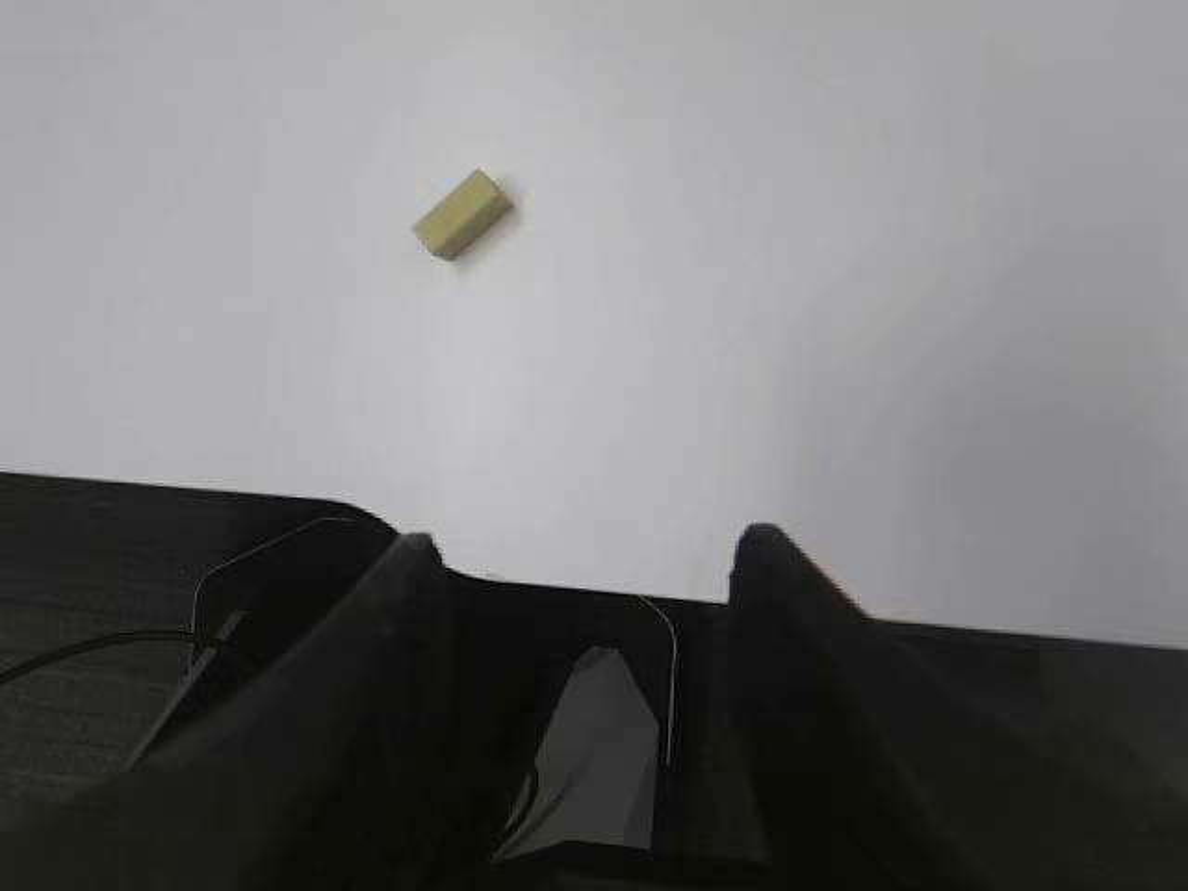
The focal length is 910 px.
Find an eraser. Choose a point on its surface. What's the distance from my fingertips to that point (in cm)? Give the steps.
Where the fingertips would meet: pixel (589, 602), depth ≈ 12.1 cm
Eraser: pixel (461, 212), depth ≈ 30.3 cm
Ahead = object depth - fingertip depth = 30.3 - 12.1 = 18.2 cm
Right of the fingertips ≈ -4.4 cm
Down from the fingertips ≈ -9.2 cm
Straight-line distance = √(ahead² + right² + down²) = √(18.2² + (-4.4)² + (-9.2)²) = 20.9 cm
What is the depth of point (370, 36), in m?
0.323
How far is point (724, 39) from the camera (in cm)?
30.9
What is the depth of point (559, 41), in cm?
31.5
